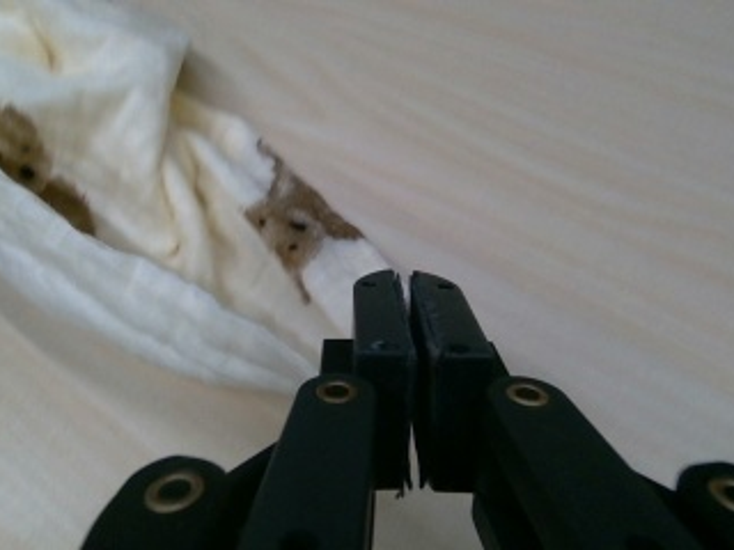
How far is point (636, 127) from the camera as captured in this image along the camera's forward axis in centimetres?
19.8

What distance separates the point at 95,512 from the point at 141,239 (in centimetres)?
8.0

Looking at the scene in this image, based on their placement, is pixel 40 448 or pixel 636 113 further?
pixel 636 113

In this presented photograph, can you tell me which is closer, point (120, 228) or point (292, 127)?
point (120, 228)

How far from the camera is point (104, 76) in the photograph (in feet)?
0.524

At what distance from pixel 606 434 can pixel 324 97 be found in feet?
0.524

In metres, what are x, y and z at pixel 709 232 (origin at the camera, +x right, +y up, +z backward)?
(0.118, 0.015, -0.174)

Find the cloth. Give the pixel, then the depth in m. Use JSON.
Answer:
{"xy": [326, 257], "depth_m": 0.159}

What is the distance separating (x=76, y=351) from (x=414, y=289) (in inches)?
4.54

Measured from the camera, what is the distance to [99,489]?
13.2cm

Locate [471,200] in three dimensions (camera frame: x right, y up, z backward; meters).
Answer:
(0.037, 0.027, -0.181)

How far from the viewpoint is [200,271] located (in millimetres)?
151

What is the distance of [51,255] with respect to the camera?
12.3 cm

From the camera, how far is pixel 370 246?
16.3 cm

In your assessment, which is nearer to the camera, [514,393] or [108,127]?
[514,393]

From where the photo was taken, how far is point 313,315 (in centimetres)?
14.9

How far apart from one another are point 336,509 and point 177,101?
0.602ft

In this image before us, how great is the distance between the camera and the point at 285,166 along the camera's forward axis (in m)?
0.185
